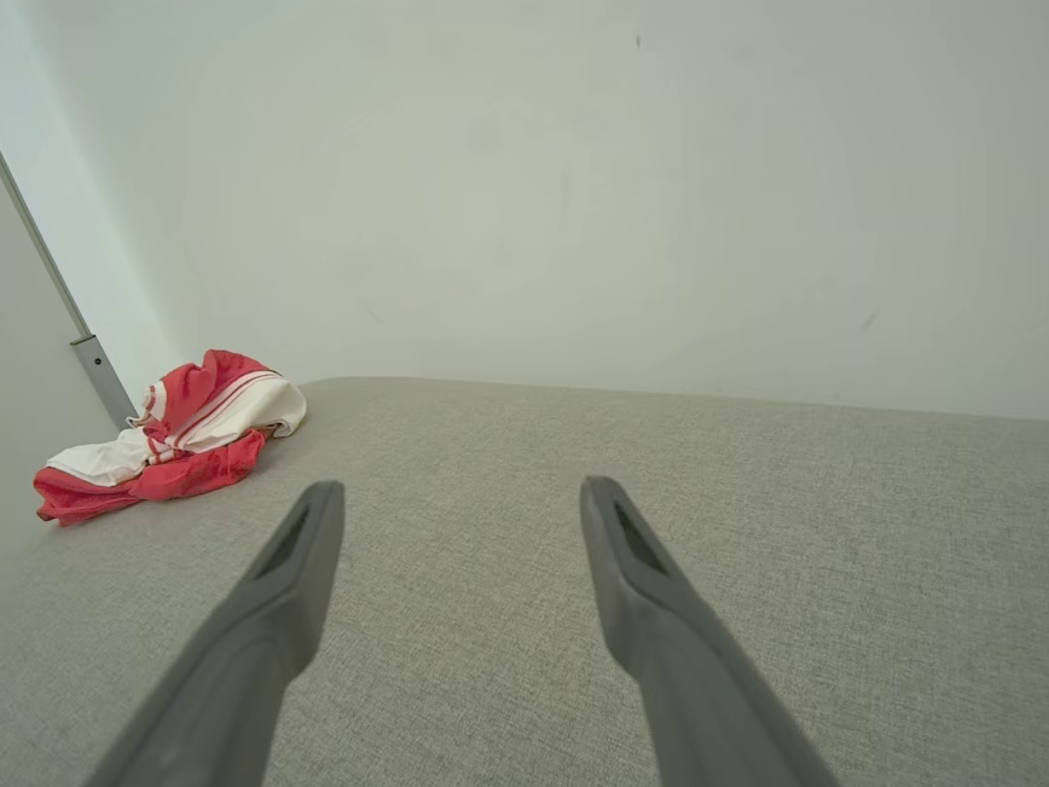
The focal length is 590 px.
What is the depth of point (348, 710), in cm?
24.1
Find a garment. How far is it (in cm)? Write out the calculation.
Pixel: (221, 403)
Endpoints: (67, 525), (276, 373)
Size in the image = √((276 − 67)² + (525 − 373)²) = 258 px
Physical size ≈ 20.0 cm
Depth = focal length × physical size / size in the image = 590 × 20.0 / 258 = 45.7 cm
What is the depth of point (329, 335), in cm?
87.6
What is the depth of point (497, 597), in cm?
27.1
